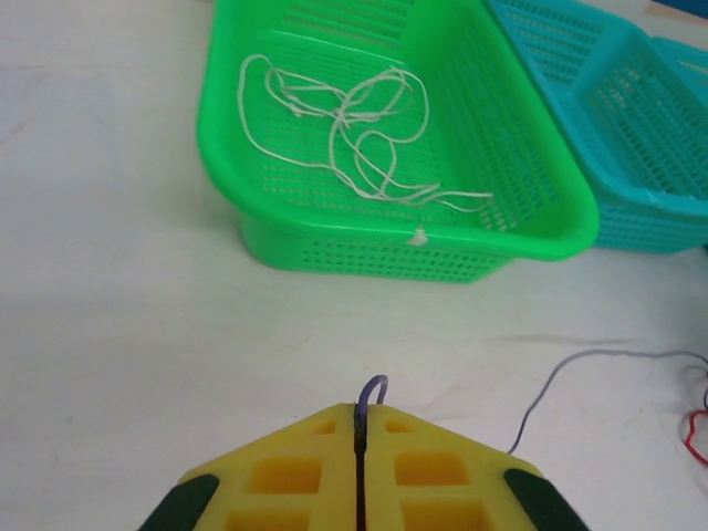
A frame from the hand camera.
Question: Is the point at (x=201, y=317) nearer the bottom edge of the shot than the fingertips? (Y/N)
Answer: N.

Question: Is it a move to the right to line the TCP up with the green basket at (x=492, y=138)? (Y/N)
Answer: Y.

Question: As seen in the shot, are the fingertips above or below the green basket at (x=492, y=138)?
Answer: Below.

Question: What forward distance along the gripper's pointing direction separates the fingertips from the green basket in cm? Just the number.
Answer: 32.7

